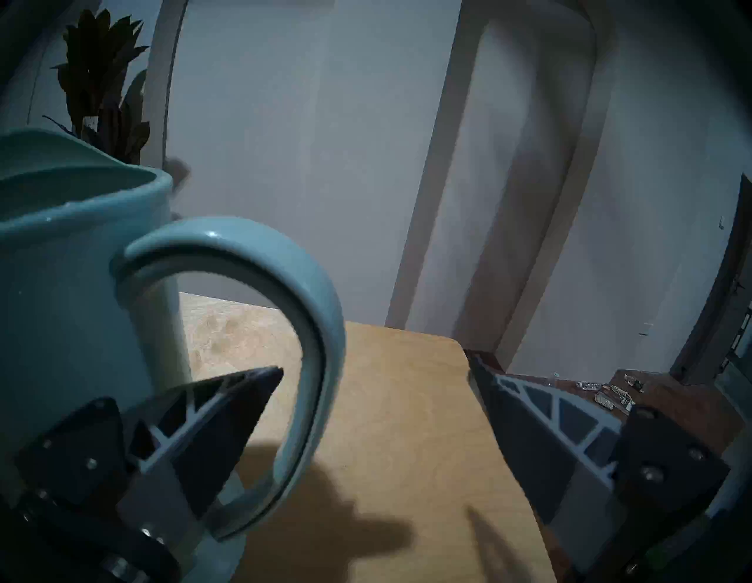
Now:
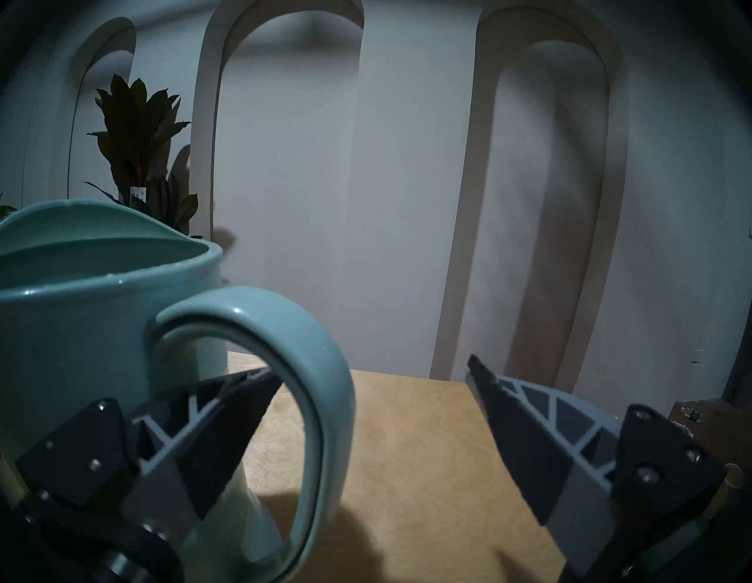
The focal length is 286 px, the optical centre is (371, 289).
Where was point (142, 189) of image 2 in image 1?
[95, 119]
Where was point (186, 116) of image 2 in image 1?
[145, 41]
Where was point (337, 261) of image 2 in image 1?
[297, 204]
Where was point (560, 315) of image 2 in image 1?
[514, 276]
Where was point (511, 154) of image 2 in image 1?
[487, 108]
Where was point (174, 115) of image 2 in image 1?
[134, 41]
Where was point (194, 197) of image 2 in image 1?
[146, 124]
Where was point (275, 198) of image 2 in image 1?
[234, 130]
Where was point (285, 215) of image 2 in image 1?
[244, 149]
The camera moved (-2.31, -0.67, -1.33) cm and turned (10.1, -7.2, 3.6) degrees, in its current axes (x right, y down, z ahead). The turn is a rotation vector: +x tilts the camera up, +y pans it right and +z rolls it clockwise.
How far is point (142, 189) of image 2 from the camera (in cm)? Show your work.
In image 1: (95, 119)
Lens distortion: too large to triangulate
Estimated depth ≈ 117.8 cm
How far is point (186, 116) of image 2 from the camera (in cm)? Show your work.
In image 1: (145, 41)
Lens distortion: too large to triangulate
Estimated depth ≈ 122.8 cm
